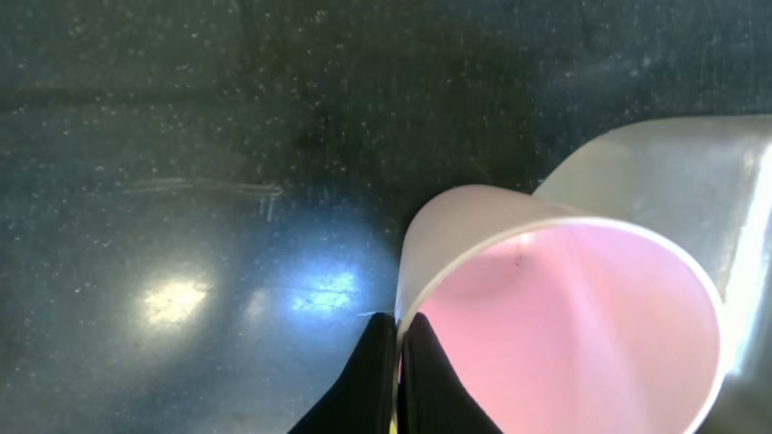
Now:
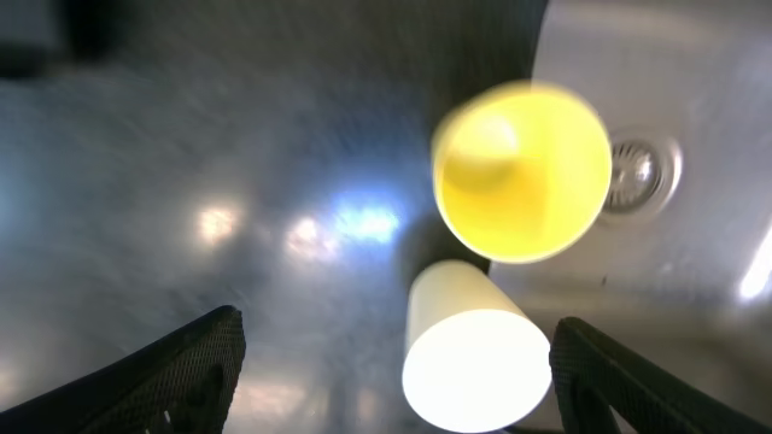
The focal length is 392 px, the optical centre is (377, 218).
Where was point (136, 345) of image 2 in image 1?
out of view
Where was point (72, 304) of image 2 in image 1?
out of view
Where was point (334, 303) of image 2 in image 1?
out of view
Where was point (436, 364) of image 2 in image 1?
out of view
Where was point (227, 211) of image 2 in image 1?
out of view
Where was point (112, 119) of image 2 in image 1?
out of view
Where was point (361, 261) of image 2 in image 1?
out of view
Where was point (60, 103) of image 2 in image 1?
out of view
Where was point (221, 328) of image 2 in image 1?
on the gripper
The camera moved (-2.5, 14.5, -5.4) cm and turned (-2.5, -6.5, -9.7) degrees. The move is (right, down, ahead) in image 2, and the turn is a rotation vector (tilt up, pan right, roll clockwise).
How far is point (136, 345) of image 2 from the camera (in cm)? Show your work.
Same point in image 1: out of view, so can't triangulate
Estimated depth ≈ 26.7 cm
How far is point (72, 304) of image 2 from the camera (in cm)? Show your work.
Same point in image 1: out of view, so can't triangulate
Estimated depth ≈ 25.6 cm
